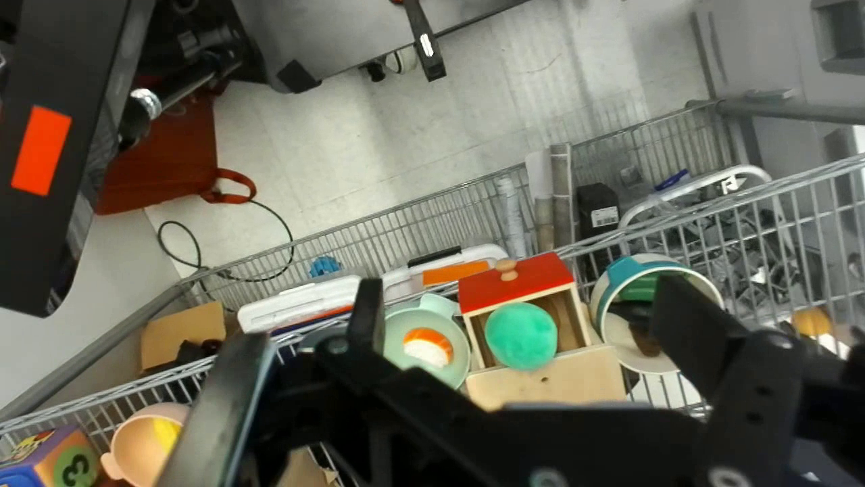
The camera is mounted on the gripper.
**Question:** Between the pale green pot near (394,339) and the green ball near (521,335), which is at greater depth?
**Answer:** The pale green pot

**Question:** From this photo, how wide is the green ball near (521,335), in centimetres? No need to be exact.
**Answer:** 7 cm

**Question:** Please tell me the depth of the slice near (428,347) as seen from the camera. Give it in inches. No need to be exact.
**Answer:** 22 in

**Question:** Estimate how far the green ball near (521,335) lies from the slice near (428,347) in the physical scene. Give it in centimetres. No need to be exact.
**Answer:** 16 cm

